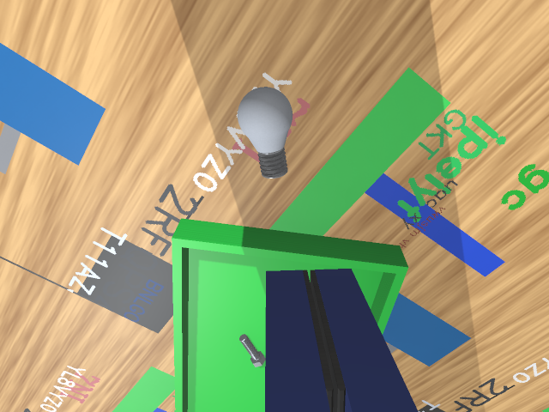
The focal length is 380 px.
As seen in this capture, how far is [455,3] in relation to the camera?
0.163 metres

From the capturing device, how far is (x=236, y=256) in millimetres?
234

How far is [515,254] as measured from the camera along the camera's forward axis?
228 mm

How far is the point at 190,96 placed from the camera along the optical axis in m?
0.189

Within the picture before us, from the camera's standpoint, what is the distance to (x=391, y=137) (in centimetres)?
19.5

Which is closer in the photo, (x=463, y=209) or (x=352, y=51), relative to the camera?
(x=352, y=51)

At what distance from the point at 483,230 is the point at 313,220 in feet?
0.324

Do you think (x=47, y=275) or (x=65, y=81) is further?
(x=47, y=275)

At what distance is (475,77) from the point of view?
0.585ft

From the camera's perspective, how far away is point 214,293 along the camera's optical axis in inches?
9.87

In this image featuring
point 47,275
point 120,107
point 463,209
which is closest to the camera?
point 120,107

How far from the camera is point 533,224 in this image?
8.56 inches

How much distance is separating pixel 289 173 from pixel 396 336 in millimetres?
147

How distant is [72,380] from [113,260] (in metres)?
0.141

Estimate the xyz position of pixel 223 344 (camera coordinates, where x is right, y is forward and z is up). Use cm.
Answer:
(-3.7, 27.6, -10.1)

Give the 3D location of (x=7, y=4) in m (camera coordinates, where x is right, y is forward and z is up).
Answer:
(-0.121, 0.171, 0.091)

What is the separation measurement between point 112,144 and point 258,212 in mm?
88
